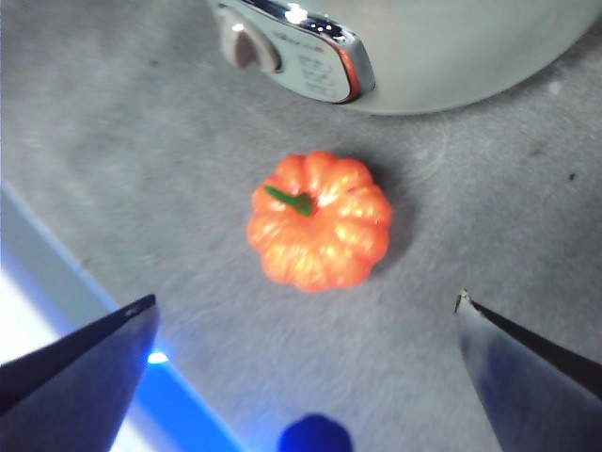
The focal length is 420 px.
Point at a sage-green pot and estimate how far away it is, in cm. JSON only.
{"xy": [470, 48], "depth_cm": 18.7}
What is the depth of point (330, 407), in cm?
26.0
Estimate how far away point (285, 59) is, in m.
0.211
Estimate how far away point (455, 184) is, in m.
0.266
